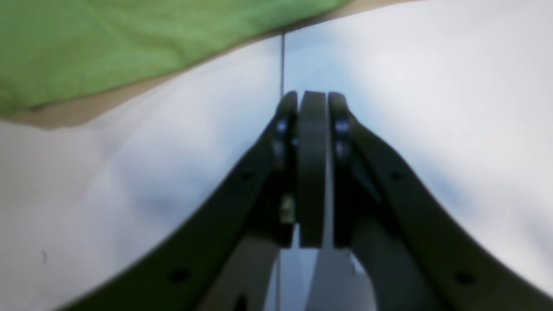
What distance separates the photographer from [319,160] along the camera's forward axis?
0.095 m

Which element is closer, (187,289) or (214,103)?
(187,289)

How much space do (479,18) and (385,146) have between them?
0.095m

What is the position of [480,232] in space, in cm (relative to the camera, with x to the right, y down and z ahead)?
(8.6, 3.3, 14.1)

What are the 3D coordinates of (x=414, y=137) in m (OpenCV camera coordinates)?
(0.061, -0.008, 0.151)

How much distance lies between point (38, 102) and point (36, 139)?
3.4 centimetres

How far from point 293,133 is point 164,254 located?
5.2 cm

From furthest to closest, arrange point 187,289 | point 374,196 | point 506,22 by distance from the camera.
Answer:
point 506,22
point 374,196
point 187,289

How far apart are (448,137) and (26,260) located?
0.246 metres

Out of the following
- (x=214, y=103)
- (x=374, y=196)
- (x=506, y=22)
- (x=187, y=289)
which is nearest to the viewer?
(x=187, y=289)

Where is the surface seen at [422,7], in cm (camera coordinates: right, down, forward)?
(6.5, -6.6, 15.1)

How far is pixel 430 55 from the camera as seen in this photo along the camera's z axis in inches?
5.89

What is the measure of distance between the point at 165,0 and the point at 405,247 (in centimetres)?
17.7

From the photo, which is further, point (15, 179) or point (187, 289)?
point (15, 179)

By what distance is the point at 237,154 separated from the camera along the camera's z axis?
7.17 inches

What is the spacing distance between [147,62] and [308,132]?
0.426 feet

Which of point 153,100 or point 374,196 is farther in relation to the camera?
point 153,100

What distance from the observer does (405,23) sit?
153 mm

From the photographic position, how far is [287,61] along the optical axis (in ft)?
0.568

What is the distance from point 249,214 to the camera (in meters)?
0.074

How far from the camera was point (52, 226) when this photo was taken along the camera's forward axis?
223 mm

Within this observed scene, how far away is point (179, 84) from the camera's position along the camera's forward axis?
19.5cm

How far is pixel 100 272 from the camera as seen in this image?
210 millimetres
